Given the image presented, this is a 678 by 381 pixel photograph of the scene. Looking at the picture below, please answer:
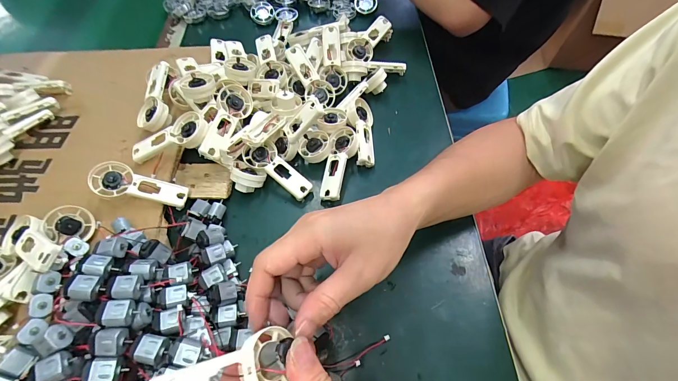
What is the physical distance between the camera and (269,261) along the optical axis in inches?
8.49

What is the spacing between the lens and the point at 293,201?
0.381m

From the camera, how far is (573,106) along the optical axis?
0.972ft

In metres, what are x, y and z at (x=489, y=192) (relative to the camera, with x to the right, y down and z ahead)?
(0.150, 0.002, 0.323)

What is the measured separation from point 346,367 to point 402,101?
0.340 metres

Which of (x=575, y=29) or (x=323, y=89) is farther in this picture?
(x=575, y=29)

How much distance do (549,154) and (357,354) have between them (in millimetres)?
273

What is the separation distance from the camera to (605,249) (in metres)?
0.268

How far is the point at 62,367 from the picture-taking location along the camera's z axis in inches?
9.31

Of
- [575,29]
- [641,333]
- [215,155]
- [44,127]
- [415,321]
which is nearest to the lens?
[641,333]

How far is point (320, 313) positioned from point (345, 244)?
0.157 ft

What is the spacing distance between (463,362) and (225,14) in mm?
612

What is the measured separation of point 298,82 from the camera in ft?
1.431

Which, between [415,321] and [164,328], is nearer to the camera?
[164,328]

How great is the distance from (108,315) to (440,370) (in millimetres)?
276

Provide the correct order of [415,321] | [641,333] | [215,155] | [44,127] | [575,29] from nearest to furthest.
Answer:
[641,333]
[415,321]
[215,155]
[44,127]
[575,29]

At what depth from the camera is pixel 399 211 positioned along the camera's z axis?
0.246 meters

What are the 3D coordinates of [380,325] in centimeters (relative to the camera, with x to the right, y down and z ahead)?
(3.9, 12.8, 30.7)

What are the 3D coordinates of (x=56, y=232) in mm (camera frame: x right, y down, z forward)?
(-275, 41, 316)

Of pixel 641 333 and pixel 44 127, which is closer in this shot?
pixel 641 333

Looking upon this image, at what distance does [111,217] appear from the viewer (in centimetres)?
34.9

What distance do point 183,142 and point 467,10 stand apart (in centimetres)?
42.1

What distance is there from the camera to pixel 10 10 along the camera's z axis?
80.4cm
